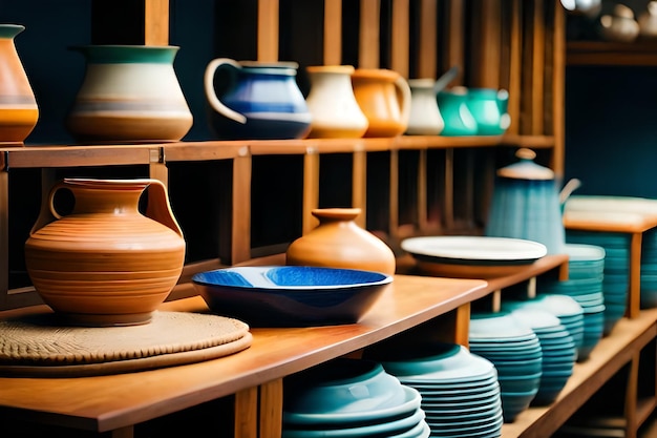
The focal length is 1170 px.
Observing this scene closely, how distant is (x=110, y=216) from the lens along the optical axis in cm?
171

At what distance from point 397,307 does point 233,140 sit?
1.78 feet

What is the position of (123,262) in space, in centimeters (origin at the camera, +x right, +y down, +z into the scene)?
(-29, 6, 167)

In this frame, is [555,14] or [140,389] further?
[555,14]

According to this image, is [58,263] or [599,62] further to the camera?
[599,62]

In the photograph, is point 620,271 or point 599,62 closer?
point 620,271

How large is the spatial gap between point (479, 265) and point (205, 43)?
830 millimetres

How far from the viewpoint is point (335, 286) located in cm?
187

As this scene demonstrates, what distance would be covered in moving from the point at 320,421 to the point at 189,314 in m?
0.28

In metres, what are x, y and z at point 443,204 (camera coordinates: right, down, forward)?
(0.36, -0.05, 3.64)

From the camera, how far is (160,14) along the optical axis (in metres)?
2.13

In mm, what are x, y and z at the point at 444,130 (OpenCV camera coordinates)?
(339, -258, 3408)

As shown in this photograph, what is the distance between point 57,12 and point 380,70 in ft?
2.85

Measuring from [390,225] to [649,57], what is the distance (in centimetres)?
165

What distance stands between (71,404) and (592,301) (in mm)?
2230

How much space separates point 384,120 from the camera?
9.48 feet

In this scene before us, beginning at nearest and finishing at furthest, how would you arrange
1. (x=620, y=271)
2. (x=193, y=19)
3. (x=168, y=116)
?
(x=168, y=116) < (x=193, y=19) < (x=620, y=271)

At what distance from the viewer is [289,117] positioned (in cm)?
243

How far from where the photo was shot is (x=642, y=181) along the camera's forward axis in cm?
470

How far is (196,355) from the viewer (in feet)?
5.17

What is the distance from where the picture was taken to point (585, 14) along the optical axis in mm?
4191

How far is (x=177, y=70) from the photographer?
2674 millimetres

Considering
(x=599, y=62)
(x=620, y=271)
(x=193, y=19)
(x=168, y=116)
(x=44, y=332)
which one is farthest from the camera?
(x=599, y=62)
